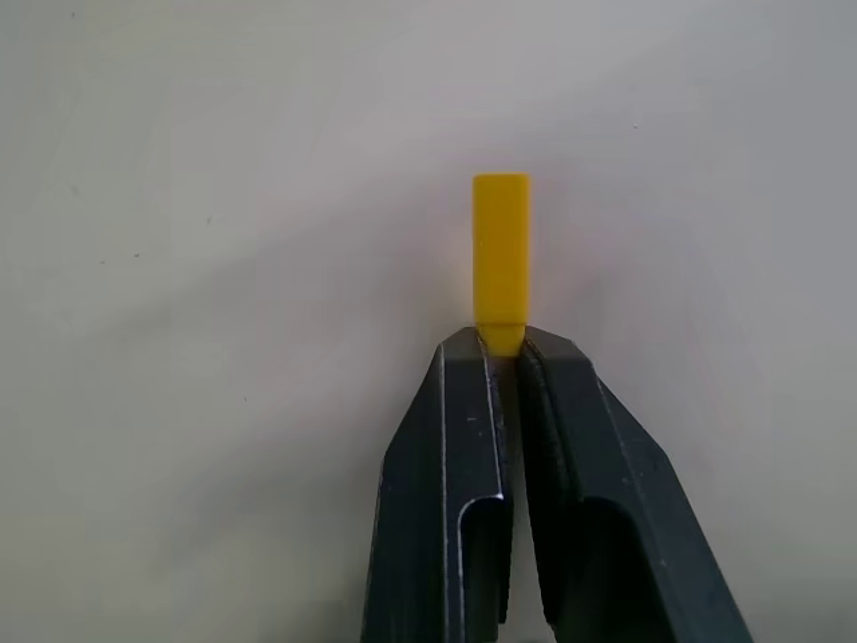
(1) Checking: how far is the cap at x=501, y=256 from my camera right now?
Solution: 9.0cm
